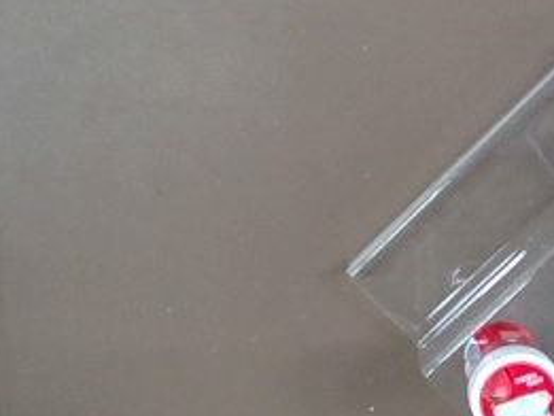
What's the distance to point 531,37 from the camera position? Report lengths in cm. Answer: 57.9 cm
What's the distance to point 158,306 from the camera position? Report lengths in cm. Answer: 64.0 cm
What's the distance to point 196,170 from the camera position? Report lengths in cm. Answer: 62.4 cm
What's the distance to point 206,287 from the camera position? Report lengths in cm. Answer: 63.3 cm
